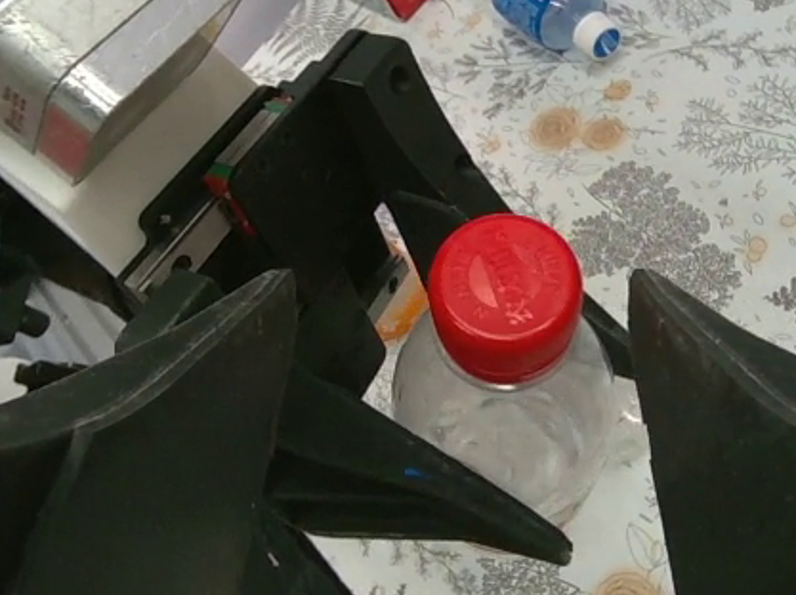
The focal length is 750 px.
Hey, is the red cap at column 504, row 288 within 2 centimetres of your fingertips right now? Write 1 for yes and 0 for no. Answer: 1
